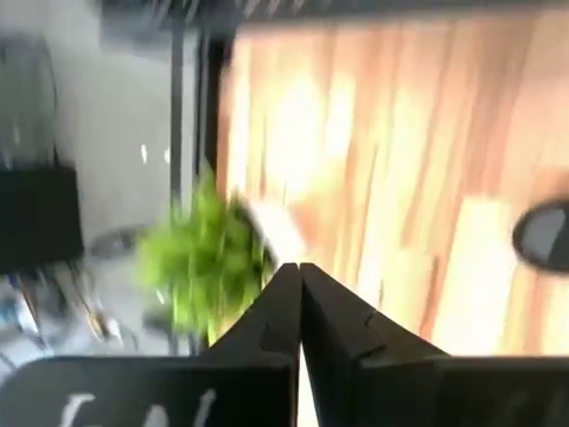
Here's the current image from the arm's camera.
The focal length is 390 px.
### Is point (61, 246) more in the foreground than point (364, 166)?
no

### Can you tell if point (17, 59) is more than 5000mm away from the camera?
no

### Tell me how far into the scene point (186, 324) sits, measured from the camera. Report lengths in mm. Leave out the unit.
282

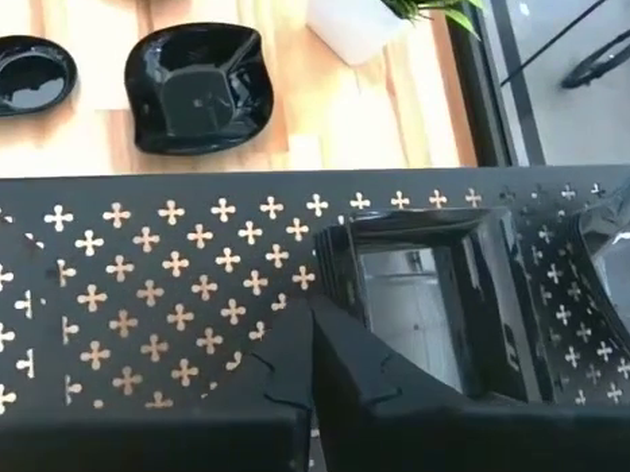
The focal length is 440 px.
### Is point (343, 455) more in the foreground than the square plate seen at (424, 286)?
yes

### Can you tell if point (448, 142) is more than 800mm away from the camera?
no

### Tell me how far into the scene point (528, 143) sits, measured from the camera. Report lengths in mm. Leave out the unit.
1542

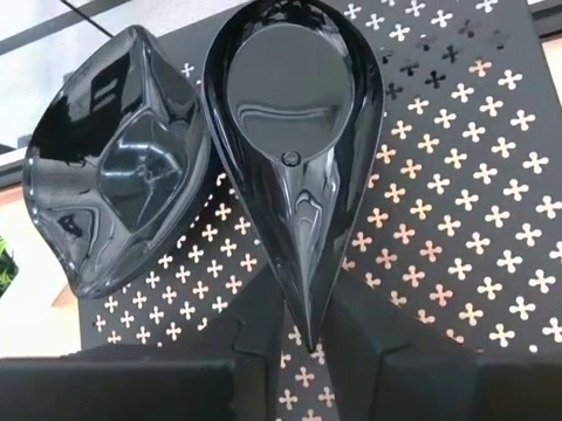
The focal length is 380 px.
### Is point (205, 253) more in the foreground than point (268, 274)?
no

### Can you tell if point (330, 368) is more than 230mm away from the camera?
no

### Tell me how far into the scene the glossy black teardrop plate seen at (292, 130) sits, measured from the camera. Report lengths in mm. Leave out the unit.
96

